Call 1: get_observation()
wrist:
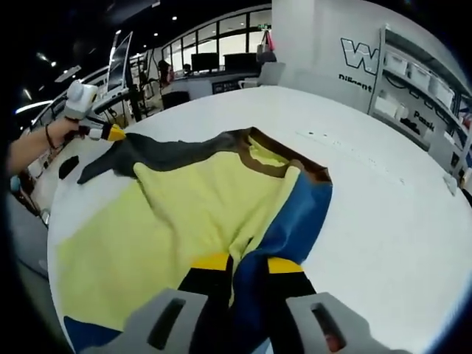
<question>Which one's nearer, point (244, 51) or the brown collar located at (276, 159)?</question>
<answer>the brown collar located at (276, 159)</answer>
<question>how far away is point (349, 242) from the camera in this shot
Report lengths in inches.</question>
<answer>5in</answer>
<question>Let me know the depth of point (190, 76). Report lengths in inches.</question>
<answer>76in</answer>
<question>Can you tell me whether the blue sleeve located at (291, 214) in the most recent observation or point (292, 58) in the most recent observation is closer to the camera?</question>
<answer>the blue sleeve located at (291, 214) in the most recent observation</answer>
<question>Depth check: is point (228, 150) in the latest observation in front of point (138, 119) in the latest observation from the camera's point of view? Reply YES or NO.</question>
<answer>YES</answer>
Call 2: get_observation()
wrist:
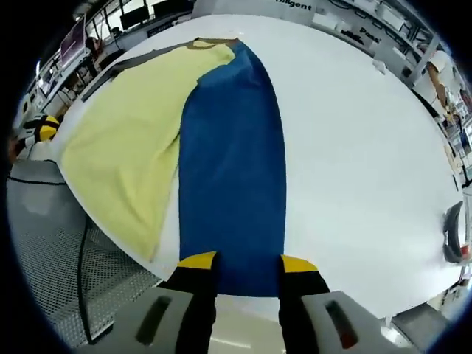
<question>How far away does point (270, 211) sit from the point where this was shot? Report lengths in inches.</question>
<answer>5in</answer>
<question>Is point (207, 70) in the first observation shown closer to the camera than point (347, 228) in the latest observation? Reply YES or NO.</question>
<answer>NO</answer>
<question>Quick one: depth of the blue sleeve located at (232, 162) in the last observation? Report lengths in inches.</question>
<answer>6in</answer>
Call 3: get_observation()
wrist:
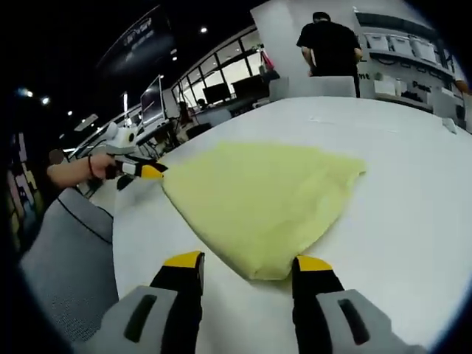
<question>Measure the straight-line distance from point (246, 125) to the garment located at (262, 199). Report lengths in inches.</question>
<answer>19in</answer>
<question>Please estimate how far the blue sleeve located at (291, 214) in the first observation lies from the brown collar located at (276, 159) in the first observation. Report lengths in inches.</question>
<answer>4in</answer>
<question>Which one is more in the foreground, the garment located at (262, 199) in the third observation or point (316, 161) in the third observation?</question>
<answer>the garment located at (262, 199) in the third observation</answer>
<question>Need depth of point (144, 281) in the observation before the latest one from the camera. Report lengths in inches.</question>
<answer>4in</answer>
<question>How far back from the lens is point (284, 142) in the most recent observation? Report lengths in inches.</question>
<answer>14in</answer>
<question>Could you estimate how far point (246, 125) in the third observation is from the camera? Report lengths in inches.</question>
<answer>24in</answer>
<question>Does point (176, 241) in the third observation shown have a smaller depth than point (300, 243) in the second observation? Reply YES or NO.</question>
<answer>NO</answer>
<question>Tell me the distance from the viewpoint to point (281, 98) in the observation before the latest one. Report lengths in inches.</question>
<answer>7in</answer>
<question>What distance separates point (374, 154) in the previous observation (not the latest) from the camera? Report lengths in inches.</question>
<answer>7in</answer>
